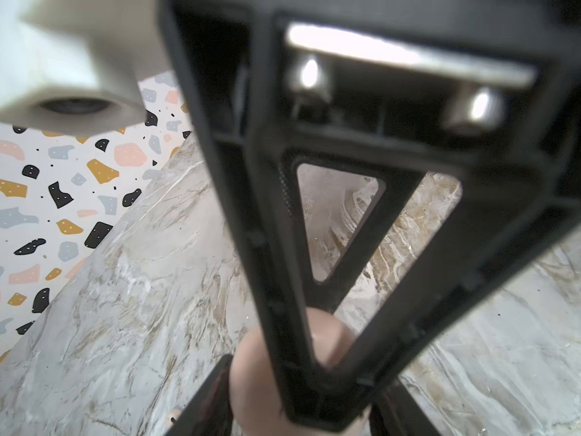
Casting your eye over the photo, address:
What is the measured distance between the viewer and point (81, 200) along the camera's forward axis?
0.523 metres

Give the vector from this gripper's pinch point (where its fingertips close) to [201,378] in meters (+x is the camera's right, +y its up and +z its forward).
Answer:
(-0.098, -0.107, 0.170)

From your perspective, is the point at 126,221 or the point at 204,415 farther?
the point at 126,221

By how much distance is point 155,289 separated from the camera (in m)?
0.373

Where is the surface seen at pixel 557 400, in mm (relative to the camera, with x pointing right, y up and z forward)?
(171, -109, 145)

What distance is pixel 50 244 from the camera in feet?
1.628

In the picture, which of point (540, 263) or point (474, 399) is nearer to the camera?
point (474, 399)

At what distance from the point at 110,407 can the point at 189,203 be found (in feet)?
0.960

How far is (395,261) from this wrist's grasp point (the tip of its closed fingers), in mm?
179

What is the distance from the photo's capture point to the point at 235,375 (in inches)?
3.09

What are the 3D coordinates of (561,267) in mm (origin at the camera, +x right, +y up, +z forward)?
(210, -35, 180)

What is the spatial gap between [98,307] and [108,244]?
0.476 ft

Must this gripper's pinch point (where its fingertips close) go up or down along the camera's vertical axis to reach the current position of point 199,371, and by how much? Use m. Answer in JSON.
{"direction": "down", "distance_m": 0.102}

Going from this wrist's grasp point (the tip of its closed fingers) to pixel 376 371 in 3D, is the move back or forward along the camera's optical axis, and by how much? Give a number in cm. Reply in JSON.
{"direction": "back", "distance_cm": 3.8}

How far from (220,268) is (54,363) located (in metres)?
0.311

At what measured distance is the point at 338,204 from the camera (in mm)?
308

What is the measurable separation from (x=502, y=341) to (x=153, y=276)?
1.424ft

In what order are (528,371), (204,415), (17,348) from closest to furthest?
1. (204,415)
2. (528,371)
3. (17,348)

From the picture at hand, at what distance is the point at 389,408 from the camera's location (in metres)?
0.068

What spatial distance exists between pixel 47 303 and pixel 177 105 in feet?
1.590

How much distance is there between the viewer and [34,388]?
37.2 centimetres

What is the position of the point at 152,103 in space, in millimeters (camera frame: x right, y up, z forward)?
(-316, 245, 590)

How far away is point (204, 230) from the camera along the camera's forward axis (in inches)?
15.67

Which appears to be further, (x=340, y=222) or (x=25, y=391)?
(x=25, y=391)

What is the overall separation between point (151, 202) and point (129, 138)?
0.155 meters

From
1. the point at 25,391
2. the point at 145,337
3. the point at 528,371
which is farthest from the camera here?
the point at 25,391

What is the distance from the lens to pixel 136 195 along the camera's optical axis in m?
0.595
